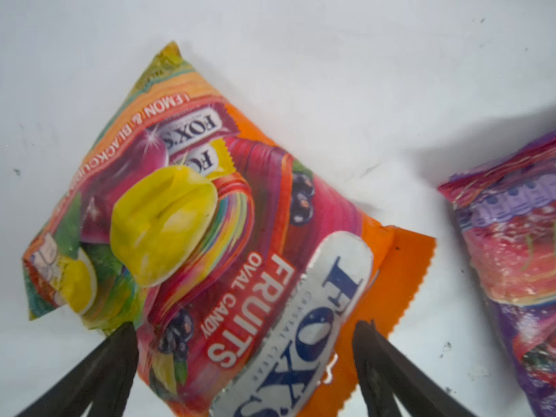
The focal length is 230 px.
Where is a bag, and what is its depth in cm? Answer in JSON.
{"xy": [197, 239], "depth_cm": 8.1}
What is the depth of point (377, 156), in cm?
12.8
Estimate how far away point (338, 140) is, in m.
0.126
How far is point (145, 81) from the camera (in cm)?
9.8
